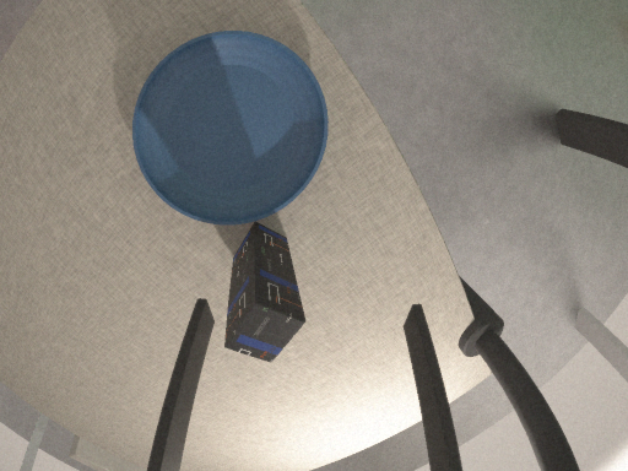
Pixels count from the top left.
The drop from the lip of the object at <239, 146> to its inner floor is 0.7 inches.
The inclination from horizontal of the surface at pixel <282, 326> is 0°.
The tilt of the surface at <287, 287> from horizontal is 90°.
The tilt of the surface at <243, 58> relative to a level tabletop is 29°.
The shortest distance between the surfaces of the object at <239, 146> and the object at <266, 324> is 0.3 inches.
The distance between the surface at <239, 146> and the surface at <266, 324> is 5.8 inches.
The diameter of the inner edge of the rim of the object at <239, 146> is 6.1 inches.
